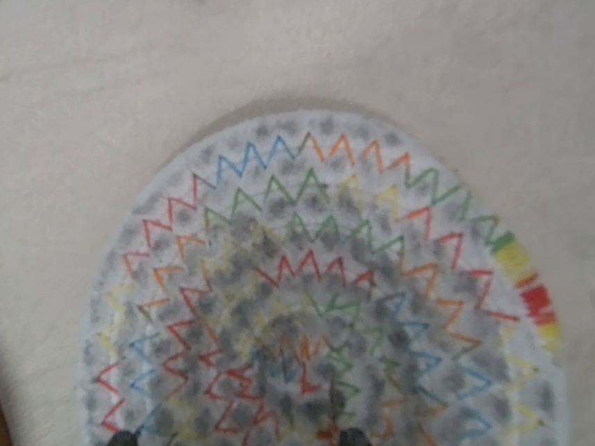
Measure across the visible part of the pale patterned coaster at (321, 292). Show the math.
True size ≈ 10.4 cm
Opposite edges: (85, 379), (558, 349)
Apparent size = √((558 - 85)² + (379 - 349)²) = 474 px
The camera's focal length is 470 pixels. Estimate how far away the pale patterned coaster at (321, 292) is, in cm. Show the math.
Distance from the camera = focal length · true size / apparent size = 470 · 10.4 / 474 = 10.3 cm
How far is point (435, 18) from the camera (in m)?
0.116
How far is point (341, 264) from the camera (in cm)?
10.6
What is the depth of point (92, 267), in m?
0.122
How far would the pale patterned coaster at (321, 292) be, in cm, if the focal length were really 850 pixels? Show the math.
Distance from the camera = focal length · true size / apparent size = 850 · 10.4 / 474 = 18.6 cm
